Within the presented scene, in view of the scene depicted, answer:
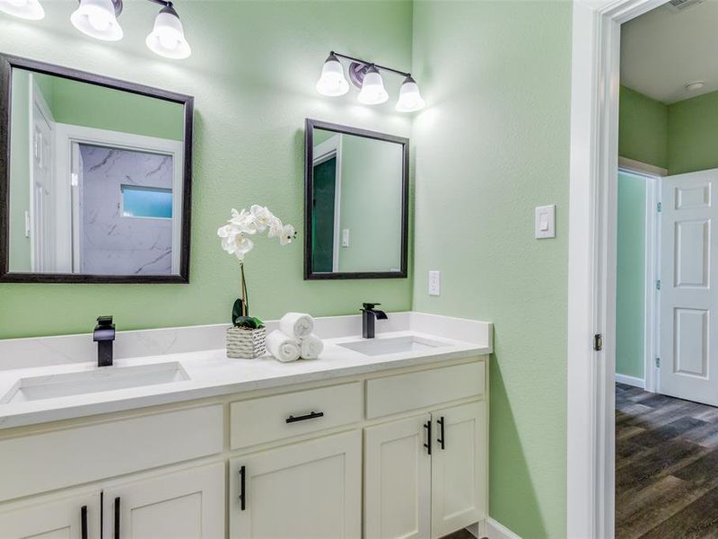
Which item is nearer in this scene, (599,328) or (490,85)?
(599,328)

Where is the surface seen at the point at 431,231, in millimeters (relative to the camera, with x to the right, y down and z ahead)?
(368, -196, 2070)

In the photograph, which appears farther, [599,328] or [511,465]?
[511,465]

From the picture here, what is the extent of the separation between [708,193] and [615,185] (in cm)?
263

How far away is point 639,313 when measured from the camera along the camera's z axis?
384 centimetres

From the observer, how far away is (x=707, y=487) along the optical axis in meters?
2.17

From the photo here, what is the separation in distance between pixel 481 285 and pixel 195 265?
1229 millimetres

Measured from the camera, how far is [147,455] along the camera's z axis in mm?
1076

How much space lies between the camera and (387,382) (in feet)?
4.85

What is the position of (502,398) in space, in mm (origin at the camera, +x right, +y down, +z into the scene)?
(603, 544, 1715)

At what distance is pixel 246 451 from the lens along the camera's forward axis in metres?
1.22

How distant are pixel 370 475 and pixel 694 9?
2.96 m

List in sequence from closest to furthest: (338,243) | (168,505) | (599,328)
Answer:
(168,505)
(599,328)
(338,243)

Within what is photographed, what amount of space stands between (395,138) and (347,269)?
737mm

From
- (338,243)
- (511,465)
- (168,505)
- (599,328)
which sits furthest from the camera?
(338,243)

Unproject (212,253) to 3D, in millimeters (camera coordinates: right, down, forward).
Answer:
(-615, -66, 1662)

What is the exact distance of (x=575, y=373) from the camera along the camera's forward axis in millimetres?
1436

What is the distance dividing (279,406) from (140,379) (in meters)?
0.53

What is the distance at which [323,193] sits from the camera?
75.6 inches

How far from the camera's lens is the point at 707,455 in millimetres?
2510

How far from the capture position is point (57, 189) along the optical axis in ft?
4.53

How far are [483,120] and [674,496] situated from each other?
212cm
